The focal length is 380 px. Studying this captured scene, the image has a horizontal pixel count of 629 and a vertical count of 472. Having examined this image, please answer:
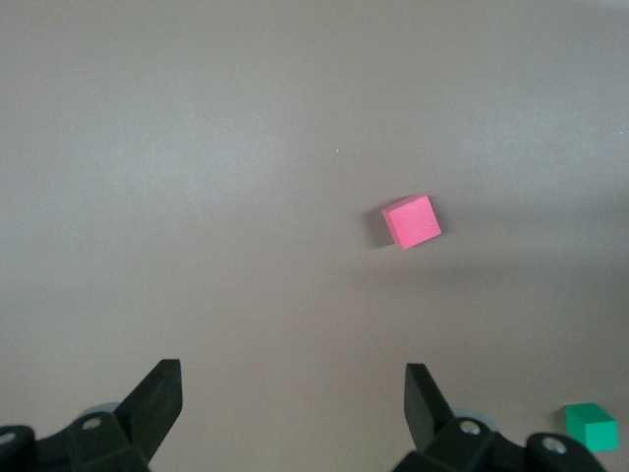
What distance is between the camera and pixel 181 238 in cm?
60.7

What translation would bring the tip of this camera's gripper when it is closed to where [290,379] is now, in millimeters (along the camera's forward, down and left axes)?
(476, 171, 35)

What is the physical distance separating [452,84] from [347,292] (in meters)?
0.36

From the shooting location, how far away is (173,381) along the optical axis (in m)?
0.14

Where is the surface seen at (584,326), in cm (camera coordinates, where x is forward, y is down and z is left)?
(62.1, 14.3, -43.9)

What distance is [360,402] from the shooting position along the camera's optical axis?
645 millimetres

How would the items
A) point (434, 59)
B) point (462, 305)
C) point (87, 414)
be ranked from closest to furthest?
point (87, 414)
point (434, 59)
point (462, 305)

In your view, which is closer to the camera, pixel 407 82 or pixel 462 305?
pixel 407 82

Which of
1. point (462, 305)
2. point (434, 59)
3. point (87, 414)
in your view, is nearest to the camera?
point (87, 414)

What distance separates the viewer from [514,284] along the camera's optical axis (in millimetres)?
612

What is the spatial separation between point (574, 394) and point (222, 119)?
733 millimetres

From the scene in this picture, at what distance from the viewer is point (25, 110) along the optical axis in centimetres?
58.0

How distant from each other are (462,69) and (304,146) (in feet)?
0.86

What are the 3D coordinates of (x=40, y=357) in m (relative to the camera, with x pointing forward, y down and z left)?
(0.640, 0.199, 0.469)

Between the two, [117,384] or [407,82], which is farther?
[117,384]

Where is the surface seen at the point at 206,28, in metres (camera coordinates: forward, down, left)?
(0.560, -0.315, 0.164)

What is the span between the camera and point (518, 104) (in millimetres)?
572

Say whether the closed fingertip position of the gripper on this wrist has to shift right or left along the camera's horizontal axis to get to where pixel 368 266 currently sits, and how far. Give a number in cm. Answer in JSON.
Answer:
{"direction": "right", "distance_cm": 9.1}

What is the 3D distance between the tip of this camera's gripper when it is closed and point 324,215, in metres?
0.45

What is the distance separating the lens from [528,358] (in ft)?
2.07

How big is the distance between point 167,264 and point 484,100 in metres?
0.55

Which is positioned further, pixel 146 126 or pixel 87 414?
pixel 146 126

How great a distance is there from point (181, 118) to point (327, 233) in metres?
0.29

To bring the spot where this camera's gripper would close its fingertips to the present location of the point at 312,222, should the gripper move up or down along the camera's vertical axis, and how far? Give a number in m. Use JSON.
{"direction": "up", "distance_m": 0.090}

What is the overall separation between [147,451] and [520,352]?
0.65 metres

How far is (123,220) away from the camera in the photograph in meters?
0.60

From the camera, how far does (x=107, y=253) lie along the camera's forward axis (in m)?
0.61
